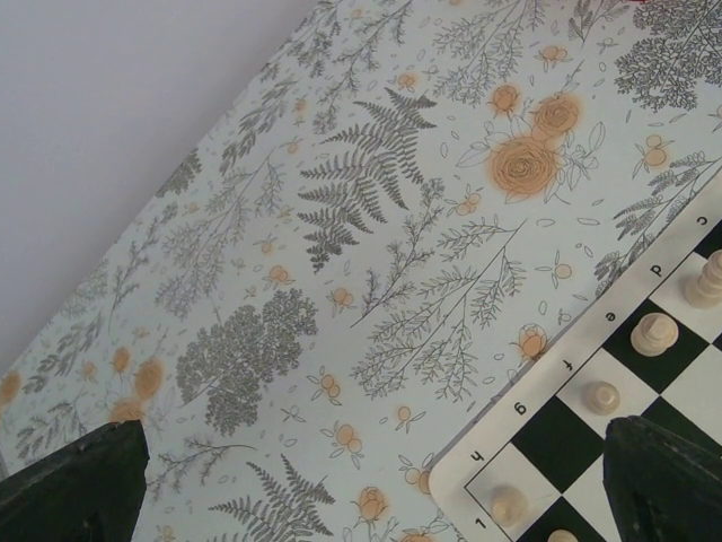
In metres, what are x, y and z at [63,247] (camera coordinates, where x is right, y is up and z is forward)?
(-0.272, 0.021, 0.445)

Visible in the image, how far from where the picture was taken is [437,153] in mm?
354

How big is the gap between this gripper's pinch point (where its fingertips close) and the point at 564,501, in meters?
0.215

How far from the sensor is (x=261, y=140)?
0.426 metres

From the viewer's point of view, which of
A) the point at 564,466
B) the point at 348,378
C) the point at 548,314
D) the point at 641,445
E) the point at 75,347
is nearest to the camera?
the point at 641,445

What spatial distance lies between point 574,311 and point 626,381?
0.047 metres

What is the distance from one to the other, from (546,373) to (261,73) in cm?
35.7

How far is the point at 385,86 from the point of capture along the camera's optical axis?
391mm

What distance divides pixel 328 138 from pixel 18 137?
0.232 m

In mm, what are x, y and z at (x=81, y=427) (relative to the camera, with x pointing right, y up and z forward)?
(-237, -133, 413)

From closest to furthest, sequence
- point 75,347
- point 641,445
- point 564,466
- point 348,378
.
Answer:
point 641,445, point 564,466, point 348,378, point 75,347

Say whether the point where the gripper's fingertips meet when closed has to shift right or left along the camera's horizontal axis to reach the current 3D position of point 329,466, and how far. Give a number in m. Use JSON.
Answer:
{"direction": "left", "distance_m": 0.022}

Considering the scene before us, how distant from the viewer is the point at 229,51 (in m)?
0.433

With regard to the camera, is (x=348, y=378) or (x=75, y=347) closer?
(x=348, y=378)

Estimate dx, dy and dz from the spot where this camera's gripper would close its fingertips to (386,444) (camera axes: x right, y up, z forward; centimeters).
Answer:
(1.4, -7.5, 21.2)

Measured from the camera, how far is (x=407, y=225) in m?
0.346

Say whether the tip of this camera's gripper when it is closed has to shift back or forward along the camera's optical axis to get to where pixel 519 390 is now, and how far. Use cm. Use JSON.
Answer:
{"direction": "forward", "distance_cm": 18.9}

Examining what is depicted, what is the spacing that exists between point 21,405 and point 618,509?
1.699 feet

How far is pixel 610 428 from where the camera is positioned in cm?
9.2

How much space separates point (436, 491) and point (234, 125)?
13.62 inches

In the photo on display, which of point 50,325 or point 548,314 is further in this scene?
point 50,325

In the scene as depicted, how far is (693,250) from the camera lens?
0.885 ft

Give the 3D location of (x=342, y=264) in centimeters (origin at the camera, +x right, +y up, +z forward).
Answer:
(-1.4, 0.5, 35.7)

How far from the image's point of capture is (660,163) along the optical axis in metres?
0.291

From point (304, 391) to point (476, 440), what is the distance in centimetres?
12.2

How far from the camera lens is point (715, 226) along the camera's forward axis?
0.269 m

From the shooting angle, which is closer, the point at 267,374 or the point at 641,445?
the point at 641,445
